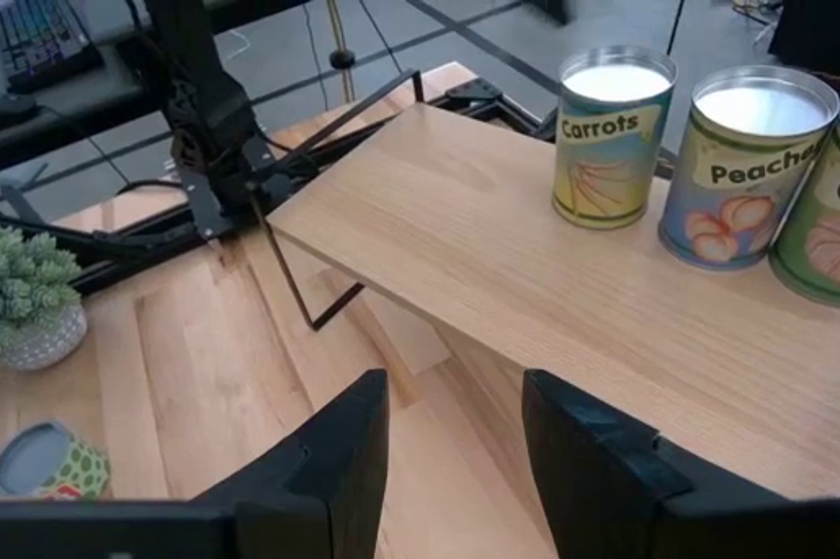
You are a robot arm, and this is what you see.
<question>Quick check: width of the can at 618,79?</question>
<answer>That'd be about 0.064m.</answer>
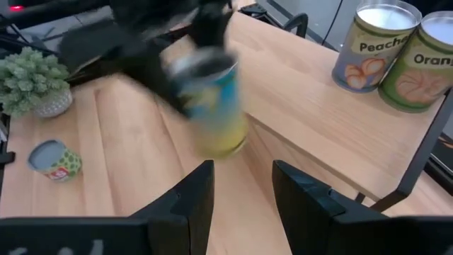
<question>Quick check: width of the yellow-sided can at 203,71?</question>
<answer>That'd be about 0.053m.</answer>
